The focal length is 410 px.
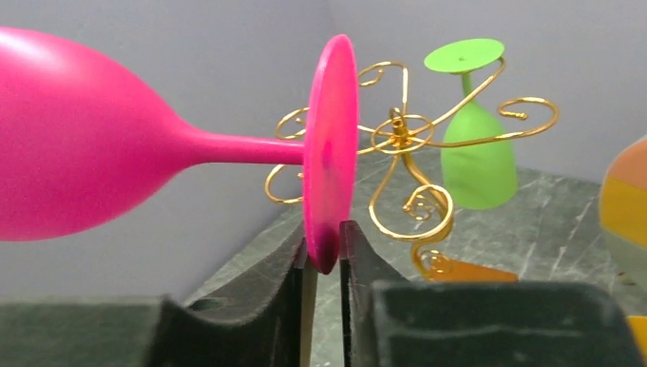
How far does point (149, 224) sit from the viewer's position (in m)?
0.701

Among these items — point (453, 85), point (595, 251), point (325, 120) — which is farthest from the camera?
point (453, 85)

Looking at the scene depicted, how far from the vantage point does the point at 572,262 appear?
0.564 meters

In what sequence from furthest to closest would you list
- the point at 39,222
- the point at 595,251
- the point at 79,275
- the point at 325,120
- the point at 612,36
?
the point at 79,275
the point at 595,251
the point at 612,36
the point at 39,222
the point at 325,120

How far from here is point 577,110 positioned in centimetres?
62.4

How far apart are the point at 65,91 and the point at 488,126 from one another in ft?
1.253

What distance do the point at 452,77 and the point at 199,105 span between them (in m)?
0.458

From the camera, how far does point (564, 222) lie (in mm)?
621

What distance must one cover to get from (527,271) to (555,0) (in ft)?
1.264

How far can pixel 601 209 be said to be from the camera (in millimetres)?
471

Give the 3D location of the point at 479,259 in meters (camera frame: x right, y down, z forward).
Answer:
(0.239, 0.116, 0.620)

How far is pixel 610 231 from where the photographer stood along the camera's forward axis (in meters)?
0.474

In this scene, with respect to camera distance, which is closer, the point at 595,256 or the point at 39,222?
the point at 39,222

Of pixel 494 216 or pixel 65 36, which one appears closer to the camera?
pixel 65 36

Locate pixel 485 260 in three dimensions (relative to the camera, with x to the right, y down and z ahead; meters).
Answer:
(0.246, 0.116, 0.614)

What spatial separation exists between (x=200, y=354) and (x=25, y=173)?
118mm

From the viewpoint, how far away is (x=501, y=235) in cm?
64.1

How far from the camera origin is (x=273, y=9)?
766mm

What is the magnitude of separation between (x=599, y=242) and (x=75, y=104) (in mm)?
662

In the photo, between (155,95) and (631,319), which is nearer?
(155,95)

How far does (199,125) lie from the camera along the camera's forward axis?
2.359ft

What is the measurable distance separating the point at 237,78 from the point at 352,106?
0.651 metres

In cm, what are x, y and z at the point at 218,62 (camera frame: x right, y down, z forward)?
(-18.1, -20.9, 71.6)
